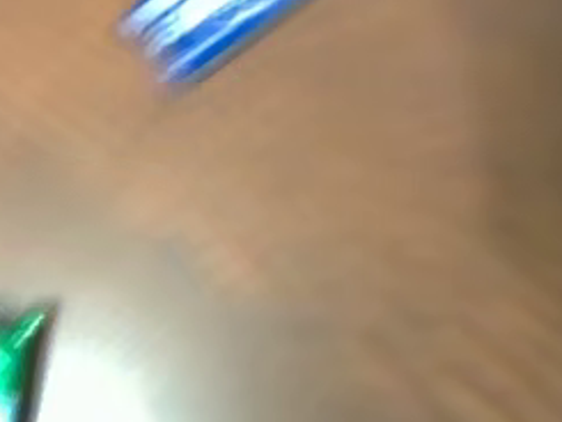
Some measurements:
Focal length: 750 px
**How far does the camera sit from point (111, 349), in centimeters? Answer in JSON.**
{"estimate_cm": 31.5}

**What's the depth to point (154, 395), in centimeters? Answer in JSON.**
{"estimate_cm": 31.3}

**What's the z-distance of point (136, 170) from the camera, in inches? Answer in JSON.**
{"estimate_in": 12.8}

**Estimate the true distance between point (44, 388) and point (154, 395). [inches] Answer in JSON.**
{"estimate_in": 2.0}

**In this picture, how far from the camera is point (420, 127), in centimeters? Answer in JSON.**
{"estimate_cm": 32.5}

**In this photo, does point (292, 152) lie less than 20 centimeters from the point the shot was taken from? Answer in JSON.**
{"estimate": false}

